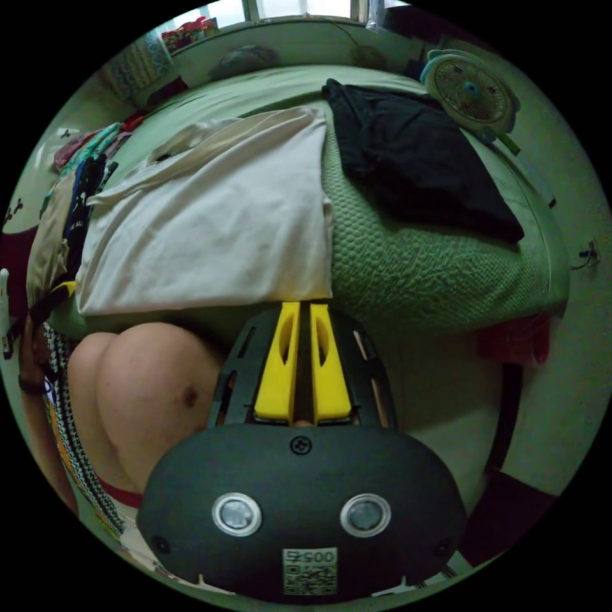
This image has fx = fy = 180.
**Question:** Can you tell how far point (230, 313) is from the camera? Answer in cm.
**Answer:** 16.0 centimetres.

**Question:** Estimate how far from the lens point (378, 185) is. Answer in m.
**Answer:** 0.130 metres.

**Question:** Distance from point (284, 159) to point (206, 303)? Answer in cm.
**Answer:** 18.6 centimetres.

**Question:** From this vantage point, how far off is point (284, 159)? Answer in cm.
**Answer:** 16.8 centimetres.

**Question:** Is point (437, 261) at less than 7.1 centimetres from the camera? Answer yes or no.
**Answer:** No.

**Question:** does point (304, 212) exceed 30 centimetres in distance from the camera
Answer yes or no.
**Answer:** No.

